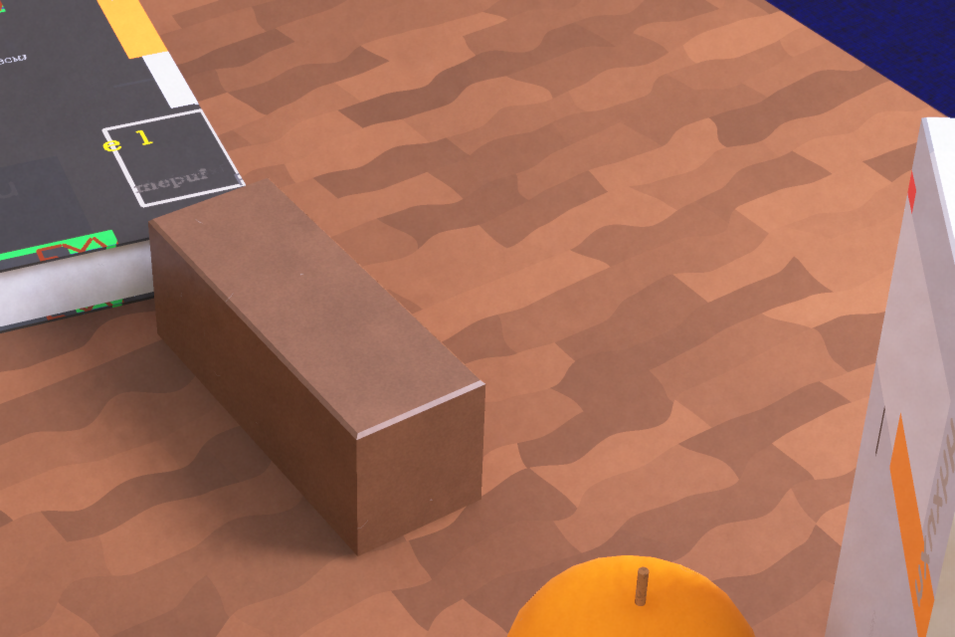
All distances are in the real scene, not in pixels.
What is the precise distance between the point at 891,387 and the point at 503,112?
1.058ft

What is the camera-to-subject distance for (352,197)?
712 mm

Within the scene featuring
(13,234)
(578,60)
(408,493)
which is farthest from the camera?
(578,60)

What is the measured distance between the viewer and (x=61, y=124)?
0.70m

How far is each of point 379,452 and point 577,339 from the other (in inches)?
4.47

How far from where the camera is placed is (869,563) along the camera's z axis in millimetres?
470

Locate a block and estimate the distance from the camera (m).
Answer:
(318, 363), 0.577 m

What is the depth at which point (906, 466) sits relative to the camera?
0.43 meters

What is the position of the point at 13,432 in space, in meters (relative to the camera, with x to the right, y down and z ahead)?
(-0.133, 0.033, 0.618)

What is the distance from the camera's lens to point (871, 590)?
466 mm

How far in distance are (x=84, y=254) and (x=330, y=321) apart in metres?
0.10

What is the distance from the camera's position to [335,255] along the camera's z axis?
614 millimetres

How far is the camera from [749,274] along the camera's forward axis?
68.6 centimetres

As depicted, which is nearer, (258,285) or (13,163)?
(258,285)

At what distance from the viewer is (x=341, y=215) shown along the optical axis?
704 mm

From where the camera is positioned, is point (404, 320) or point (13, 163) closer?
point (404, 320)

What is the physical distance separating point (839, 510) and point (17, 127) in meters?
0.29

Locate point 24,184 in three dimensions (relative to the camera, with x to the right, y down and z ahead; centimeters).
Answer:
(-14.1, -4.2, 67.2)
